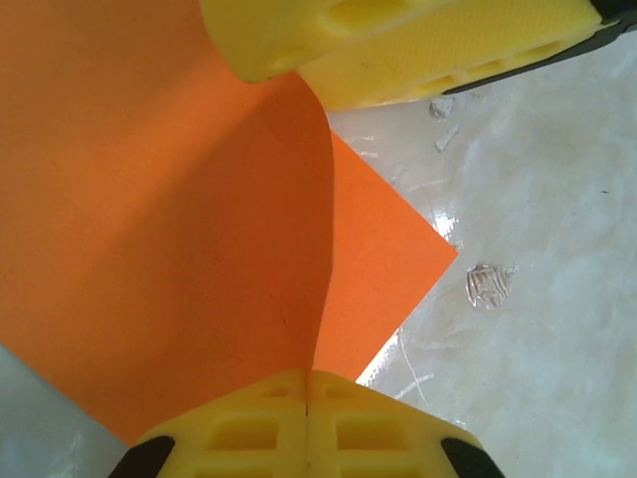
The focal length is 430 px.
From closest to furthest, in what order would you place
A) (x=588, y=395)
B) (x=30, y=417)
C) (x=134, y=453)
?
1. (x=134, y=453)
2. (x=30, y=417)
3. (x=588, y=395)

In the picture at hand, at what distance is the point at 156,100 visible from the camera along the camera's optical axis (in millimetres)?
112

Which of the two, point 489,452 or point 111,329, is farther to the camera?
point 489,452

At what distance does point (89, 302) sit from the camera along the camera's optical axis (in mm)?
105

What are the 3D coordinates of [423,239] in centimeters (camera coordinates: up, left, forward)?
(0.0, -3.2, 13.1)

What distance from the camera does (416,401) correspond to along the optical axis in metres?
0.13

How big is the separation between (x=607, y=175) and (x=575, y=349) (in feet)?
0.20

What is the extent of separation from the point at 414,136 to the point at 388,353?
6.6cm

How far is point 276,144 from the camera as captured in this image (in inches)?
4.74

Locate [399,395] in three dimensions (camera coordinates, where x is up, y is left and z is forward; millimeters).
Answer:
(-45, -24, 126)

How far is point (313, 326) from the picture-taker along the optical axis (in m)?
0.12

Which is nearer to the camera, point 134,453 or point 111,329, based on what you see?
point 134,453

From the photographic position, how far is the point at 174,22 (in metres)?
0.12

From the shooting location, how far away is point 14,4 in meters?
0.10

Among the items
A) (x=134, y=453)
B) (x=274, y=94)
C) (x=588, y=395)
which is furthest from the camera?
(x=588, y=395)

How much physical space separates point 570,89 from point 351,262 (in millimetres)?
102

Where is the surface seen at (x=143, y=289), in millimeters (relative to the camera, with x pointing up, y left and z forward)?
(-13, 45, 109)

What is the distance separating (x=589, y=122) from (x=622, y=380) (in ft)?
0.29

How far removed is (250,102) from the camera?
0.391 feet

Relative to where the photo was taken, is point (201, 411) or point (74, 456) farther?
point (74, 456)

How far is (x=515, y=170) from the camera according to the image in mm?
143

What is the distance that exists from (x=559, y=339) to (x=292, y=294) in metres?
0.09
